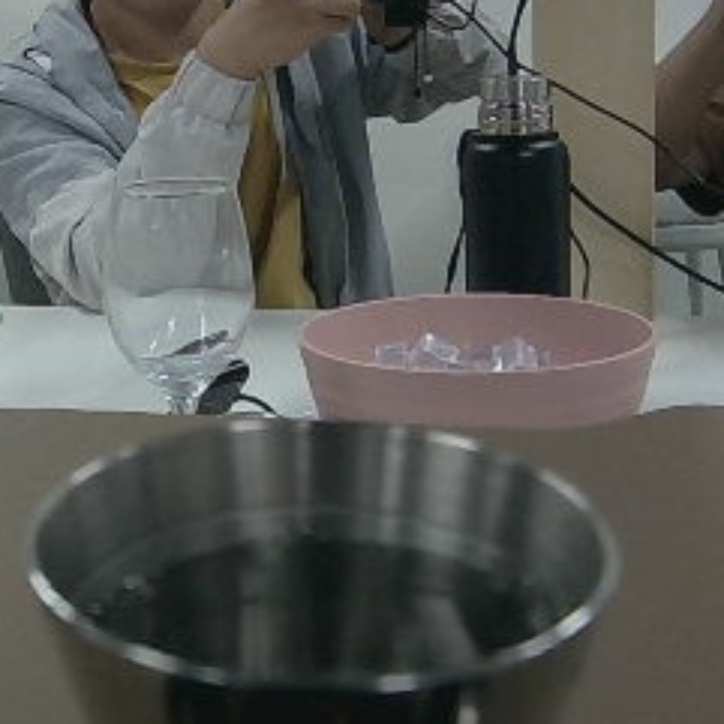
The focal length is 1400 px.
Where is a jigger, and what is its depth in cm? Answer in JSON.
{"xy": [292, 713], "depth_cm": 16.4}
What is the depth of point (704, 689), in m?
0.353
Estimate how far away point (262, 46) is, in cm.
117.5
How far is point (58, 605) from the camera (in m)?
0.196
